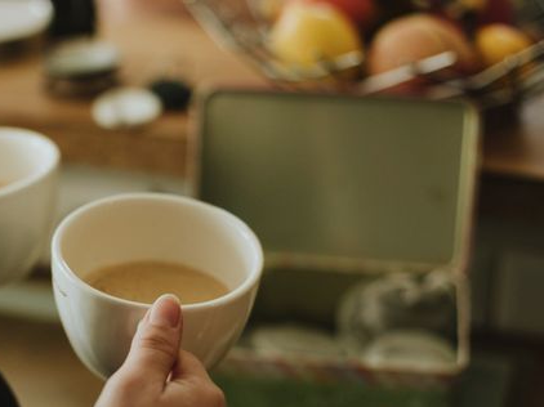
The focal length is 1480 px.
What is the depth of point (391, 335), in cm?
106.0
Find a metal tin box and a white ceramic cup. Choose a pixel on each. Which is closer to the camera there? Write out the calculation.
Metal tin box: at (335, 241), depth ≈ 115.4 cm
White ceramic cup: at (152, 242), depth ≈ 85.3 cm
Depths: 85.3 < 115.4
Answer: white ceramic cup
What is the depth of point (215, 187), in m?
1.153
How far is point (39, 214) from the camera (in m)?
0.894
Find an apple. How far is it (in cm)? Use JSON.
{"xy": [419, 44], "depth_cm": 108.2}
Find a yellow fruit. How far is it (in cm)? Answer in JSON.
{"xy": [500, 43], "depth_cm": 108.7}
